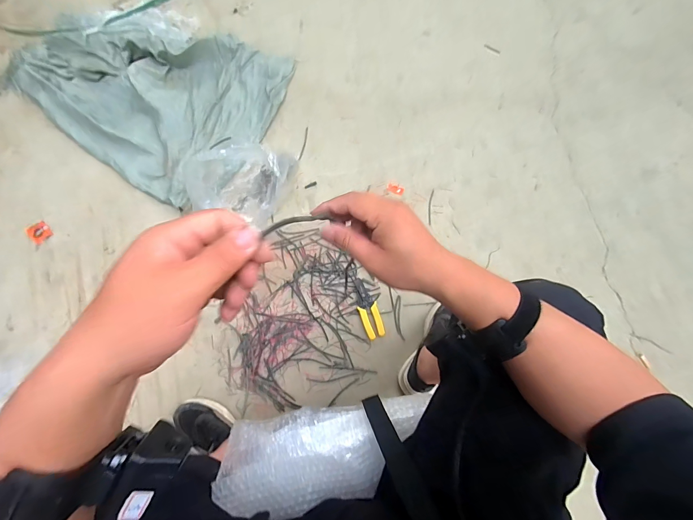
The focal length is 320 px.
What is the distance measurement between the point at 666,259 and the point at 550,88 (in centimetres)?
64.5

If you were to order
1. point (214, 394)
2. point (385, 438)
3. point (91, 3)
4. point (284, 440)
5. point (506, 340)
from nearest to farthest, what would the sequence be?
point (506, 340), point (385, 438), point (284, 440), point (214, 394), point (91, 3)

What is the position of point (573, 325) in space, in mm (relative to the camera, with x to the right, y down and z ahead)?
(207, 60, 294)

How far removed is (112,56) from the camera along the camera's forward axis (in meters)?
1.101

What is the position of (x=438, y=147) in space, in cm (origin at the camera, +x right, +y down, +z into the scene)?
(28.6, -34.7, 99.9)

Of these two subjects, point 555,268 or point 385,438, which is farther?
point 555,268

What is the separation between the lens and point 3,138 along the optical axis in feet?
3.361

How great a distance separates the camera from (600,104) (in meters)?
1.068

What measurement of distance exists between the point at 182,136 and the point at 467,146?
2.872ft

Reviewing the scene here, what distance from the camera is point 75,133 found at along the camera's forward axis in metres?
1.009

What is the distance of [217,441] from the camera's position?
648 mm

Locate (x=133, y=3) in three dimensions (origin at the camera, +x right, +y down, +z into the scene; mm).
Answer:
(-812, -978, 1230)

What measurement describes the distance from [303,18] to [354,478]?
56.12 inches

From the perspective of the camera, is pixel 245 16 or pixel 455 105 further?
pixel 245 16

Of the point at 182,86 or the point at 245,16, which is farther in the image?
the point at 245,16

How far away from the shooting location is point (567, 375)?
0.275 m

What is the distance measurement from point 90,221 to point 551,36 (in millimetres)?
1605

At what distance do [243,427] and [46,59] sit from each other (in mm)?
1381

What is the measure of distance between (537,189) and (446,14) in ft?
2.391

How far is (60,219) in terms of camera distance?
0.933m

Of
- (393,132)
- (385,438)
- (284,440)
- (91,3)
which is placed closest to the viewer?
(385,438)

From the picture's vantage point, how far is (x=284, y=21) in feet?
3.925

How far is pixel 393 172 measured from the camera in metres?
0.977
